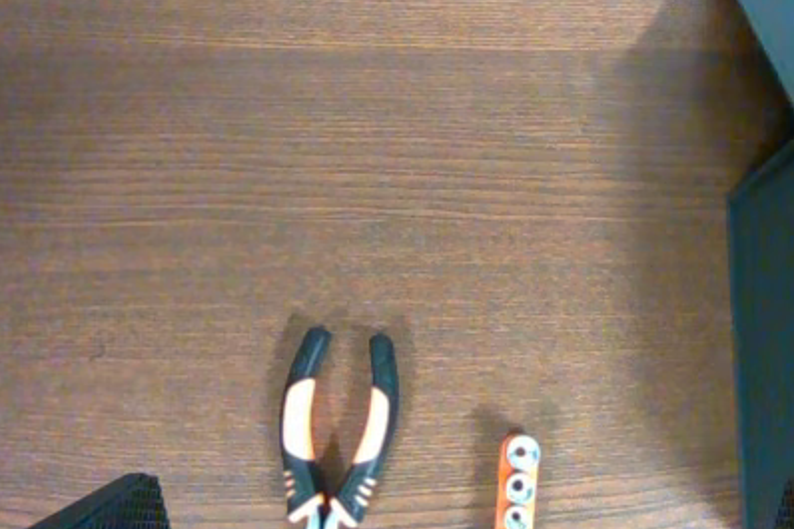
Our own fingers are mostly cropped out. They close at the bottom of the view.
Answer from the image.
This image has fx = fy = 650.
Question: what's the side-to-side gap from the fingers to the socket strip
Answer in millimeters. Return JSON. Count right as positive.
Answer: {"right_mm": 22}

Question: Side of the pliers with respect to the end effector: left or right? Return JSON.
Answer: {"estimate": "left"}

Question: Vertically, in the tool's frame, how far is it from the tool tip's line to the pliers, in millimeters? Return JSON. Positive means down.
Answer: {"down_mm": 160}

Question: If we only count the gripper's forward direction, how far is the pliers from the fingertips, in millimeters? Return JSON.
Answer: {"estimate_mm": 152}

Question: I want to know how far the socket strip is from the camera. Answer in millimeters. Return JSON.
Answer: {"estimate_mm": 308}

